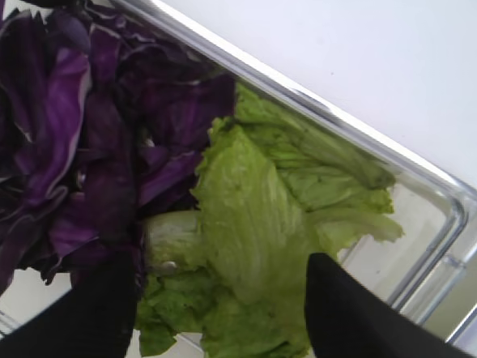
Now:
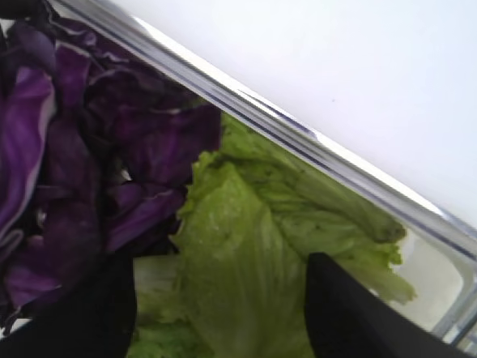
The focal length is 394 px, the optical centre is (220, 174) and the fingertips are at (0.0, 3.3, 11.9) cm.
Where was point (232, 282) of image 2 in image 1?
[247, 226]
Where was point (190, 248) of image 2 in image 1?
[207, 199]
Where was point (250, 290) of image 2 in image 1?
[262, 233]
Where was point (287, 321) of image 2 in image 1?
[294, 259]
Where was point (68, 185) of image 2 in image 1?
[104, 148]
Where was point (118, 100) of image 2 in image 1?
[146, 74]
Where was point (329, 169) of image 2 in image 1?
[331, 128]
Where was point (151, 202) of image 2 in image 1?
[176, 161]
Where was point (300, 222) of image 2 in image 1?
[304, 176]
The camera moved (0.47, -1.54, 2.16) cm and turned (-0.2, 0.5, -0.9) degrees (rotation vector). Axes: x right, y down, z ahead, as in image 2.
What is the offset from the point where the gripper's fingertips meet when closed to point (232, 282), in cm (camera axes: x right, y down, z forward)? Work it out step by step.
Same point in image 1: (247, 226)
Lens distortion: small
With the camera's turn undone = (247, 226) rotated by (0.2, -0.5, 0.9) degrees = (243, 225)
Parallax in y = 225 - 282 = -57 px
Pixels from centre = 225 - 174 = 51 px
Depth = (focal length * move down - pixels from centre * move ahead) / parallax = (394 * (-1.54) - 51 * 2.16) / (-57) = (-606.76 - 110.16) / (-57) = -716.92 / (-57) = 12.6 cm
Right of the camera = (x - centre x) * depth / focal length = (232 - 220) * 12.6 / 394 = 0.4 cm
Down from the camera = (y - centre y) * depth / focal length = (282 - 174) * 12.6 / 394 = 3.5 cm
From the fingertips = (right, down, depth) - fingertips = (0.4, 3.5, 12.6) - (0.0, 3.3, 11.9) = (0.4, 0.2, 0.7) cm
Would the fingertips close on that exact spot? maybe
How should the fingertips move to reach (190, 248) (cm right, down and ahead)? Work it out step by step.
Same point in image 1: (207, 199)
Lens distortion: small
With the camera's turn undone = (207, 199) rotated by (0.2, -0.5, 0.9) degrees = (203, 197)
Parallax in y = 197 - 248 = -51 px
Pixels from centre = 197 - 174 = 23 px
Depth = (focal length * move down - pixels from centre * move ahead) / parallax = (394 * (-1.54) - 23 * 2.16) / (-51) = (-606.76 - 49.68) / (-51) = -656.44 / (-51) = 12.9 cm
Right of the camera = (x - centre x) * depth / focal length = (190 - 220) * 12.9 / 394 = -1.0 cm
Down from the camera = (y - centre y) * depth / focal length = (248 - 174) * 12.9 / 394 = 2.4 cm
From the fingertips = (right, down, depth) - fingertips = (-1.0, 2.4, 12.9) - (0.0, 3.3, 11.9) = (-1.0, -0.9, 1.0) cm
Would the fingertips close on that exact spot? maybe
